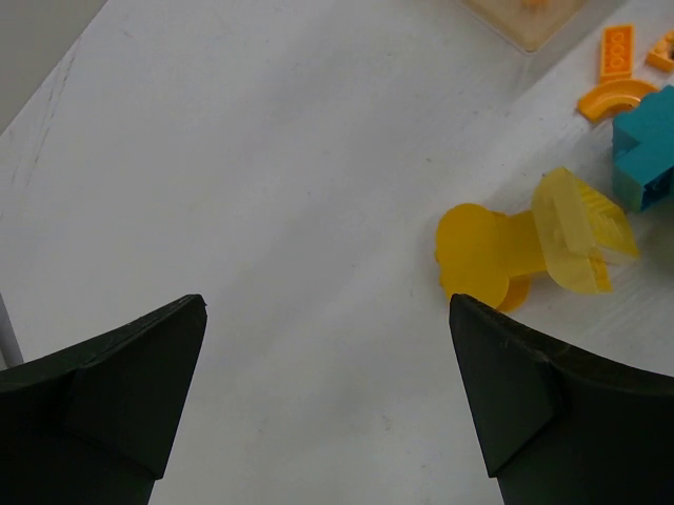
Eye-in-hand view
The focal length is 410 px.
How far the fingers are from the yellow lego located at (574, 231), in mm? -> 103 mm.
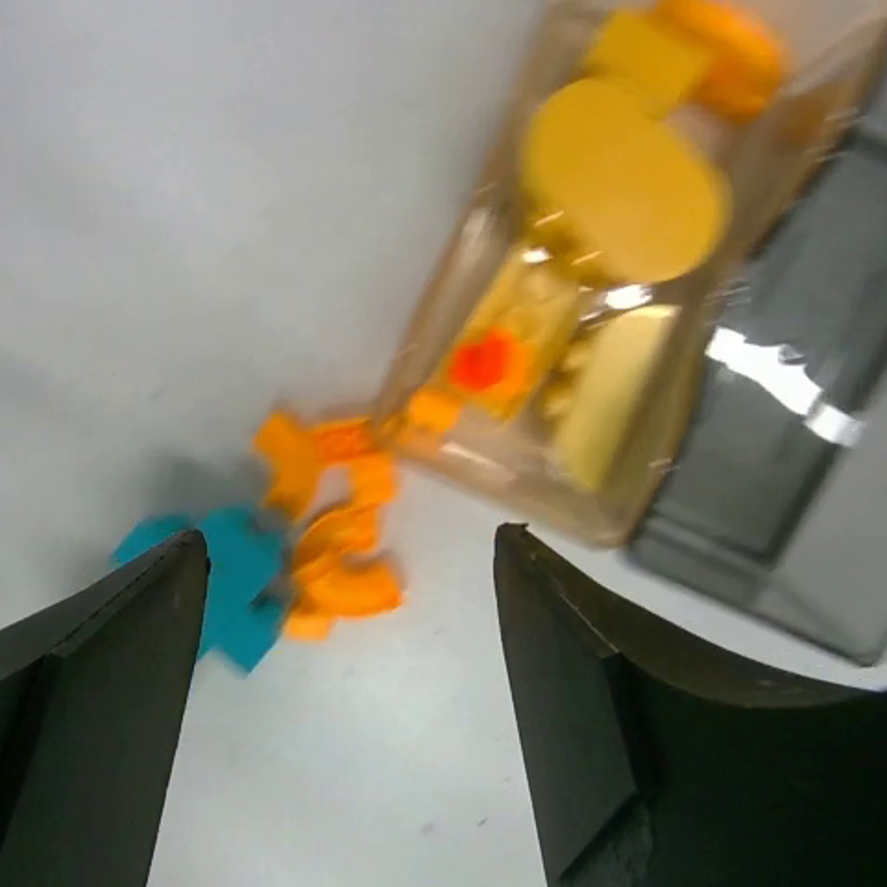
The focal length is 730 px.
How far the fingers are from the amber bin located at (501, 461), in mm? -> 132 mm.
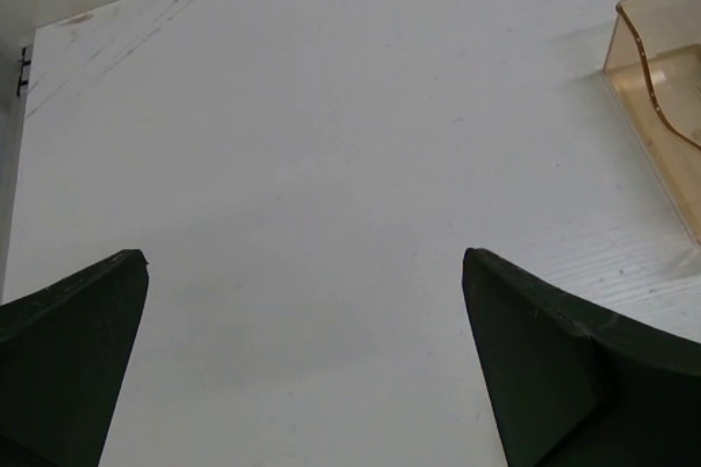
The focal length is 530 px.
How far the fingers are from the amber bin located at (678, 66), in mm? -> 379 mm.
